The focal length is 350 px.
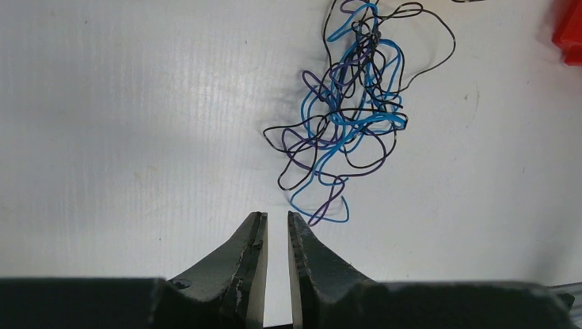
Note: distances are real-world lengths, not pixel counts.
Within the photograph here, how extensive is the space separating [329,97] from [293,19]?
61 millimetres

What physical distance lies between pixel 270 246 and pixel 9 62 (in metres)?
0.209

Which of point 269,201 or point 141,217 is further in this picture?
point 269,201

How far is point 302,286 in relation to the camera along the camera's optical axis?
0.073 m

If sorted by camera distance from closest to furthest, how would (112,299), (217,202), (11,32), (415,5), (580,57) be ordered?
(112,299)
(11,32)
(217,202)
(415,5)
(580,57)

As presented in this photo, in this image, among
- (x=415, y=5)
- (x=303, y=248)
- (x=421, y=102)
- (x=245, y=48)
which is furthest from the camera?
(x=421, y=102)

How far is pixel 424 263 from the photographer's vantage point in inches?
14.44

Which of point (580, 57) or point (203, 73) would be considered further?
point (580, 57)

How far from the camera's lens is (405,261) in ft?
1.157

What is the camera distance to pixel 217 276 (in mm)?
77

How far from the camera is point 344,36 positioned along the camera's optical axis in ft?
0.846

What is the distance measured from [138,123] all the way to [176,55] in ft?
0.162

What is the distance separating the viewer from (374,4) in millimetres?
255

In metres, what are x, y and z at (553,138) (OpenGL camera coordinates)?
(0.298, 0.030, -0.396)

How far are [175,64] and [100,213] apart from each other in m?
0.109

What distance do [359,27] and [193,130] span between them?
5.53 inches

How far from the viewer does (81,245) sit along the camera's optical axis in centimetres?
22.1

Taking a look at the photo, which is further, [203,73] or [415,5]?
[415,5]

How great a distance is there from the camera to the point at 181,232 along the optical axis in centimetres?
24.8

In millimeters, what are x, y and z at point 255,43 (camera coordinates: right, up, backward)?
(-24, 81, -233)

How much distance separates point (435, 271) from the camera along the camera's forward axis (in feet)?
1.241

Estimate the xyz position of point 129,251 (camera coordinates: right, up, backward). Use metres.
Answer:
(-0.114, -0.061, -0.235)

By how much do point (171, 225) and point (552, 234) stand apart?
48.3 centimetres
